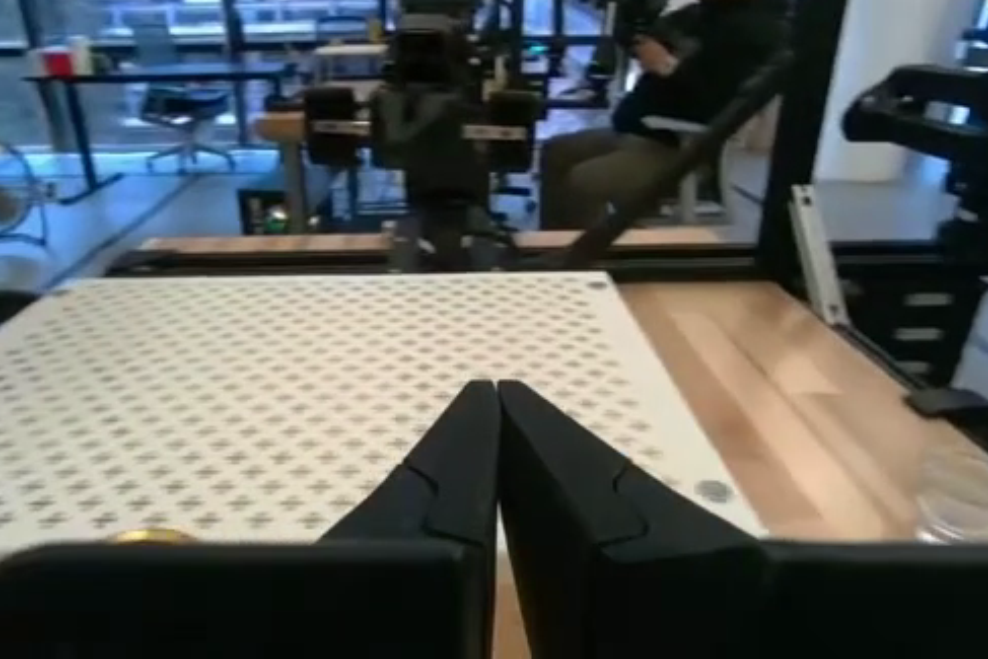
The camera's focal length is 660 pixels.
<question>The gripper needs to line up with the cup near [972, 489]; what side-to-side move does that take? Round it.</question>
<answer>Right by 24 centimetres</answer>
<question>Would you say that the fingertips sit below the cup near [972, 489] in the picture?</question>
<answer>No</answer>
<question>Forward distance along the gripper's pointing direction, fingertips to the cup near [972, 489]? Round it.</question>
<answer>16 centimetres</answer>
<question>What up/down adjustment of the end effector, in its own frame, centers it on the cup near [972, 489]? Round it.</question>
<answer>Down by 13 centimetres</answer>
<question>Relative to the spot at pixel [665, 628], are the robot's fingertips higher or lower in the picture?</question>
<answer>Higher</answer>
